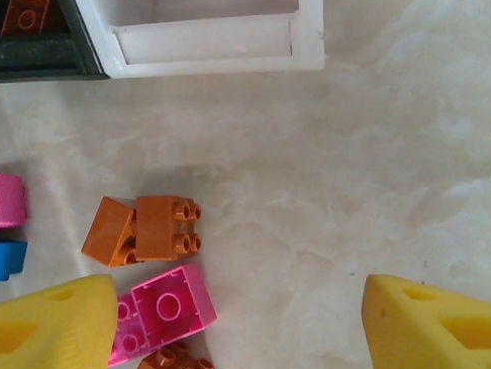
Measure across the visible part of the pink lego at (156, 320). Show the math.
True span ≈ 3.1 cm
Edge pixels: (141, 284), (167, 343)
Span in the image = √((167 − 141)² + (343 − 284)²) = 64 px
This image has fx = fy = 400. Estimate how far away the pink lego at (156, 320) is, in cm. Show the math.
Distance = focal length × true span / span in the image = 400 × 3.1 / 64 = 19.4 cm
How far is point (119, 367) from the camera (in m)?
0.219
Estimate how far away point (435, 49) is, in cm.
20.7
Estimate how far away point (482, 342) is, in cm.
7.1
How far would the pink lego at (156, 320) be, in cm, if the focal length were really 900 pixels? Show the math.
Distance = focal length × true span / span in the image = 900 × 3.1 / 64 = 43.6 cm
